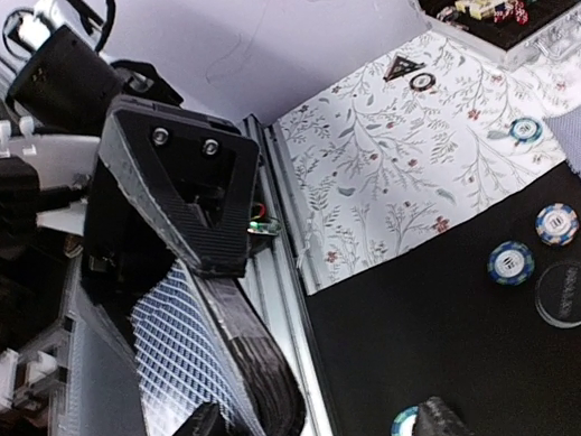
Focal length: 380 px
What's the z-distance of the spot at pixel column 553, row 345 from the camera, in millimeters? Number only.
252
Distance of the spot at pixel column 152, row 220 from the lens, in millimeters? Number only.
111
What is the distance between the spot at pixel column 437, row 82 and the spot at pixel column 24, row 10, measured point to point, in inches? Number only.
21.4
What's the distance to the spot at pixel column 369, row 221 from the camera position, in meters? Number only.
0.431
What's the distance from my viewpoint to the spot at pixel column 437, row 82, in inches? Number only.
19.4
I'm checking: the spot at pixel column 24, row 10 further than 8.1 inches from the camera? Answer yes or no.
yes
